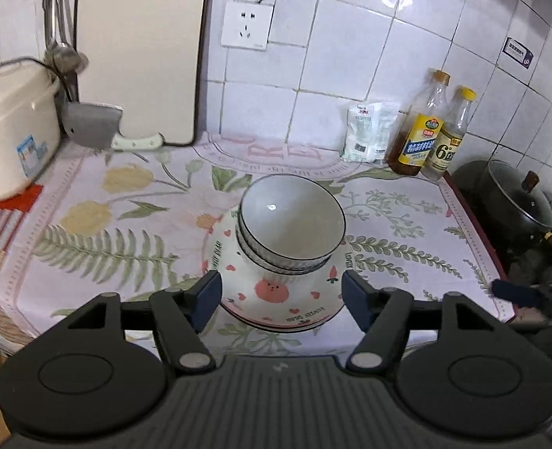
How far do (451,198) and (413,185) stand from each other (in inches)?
4.51

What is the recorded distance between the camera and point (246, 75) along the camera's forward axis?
528 millimetres

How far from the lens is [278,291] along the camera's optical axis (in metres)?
0.37

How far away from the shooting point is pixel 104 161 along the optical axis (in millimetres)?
498

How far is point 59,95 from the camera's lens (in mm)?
454

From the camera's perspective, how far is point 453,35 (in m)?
0.44

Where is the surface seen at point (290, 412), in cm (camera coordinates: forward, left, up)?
(4.8, -0.3, -3.6)

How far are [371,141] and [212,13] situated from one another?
0.42 meters

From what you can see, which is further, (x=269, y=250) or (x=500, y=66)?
(x=500, y=66)

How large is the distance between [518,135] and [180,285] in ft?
3.10

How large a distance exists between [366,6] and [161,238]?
546 mm

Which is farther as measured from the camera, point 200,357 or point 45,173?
point 45,173

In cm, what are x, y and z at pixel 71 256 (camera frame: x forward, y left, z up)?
(36.1, 30.6, -5.3)

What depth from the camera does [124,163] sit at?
0.50 metres

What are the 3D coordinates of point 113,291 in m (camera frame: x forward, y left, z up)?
(0.355, 0.225, -0.095)

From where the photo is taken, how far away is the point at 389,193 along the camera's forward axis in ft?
1.92

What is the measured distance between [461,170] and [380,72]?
41.0 cm

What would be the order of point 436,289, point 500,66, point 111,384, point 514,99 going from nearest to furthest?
point 111,384 → point 436,289 → point 500,66 → point 514,99

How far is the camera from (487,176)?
572mm

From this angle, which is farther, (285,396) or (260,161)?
(260,161)

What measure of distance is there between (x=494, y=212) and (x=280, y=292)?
1.808ft

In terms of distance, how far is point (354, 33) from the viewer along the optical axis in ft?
1.51

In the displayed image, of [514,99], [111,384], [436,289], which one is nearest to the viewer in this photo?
[111,384]
